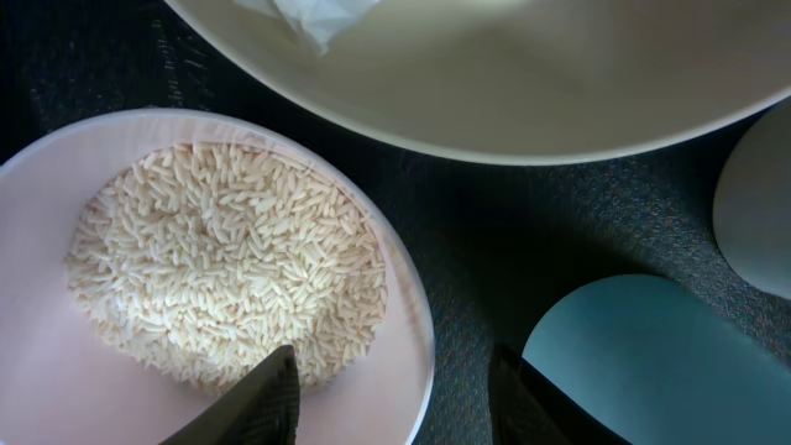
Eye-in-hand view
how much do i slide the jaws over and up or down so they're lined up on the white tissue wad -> Roughly 0.7 inches left and 2.9 inches up.
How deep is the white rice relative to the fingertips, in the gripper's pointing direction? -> The white rice: 1.4 inches.
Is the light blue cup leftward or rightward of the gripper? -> My answer: right.
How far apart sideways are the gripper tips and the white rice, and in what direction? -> Roughly 2.0 inches left.
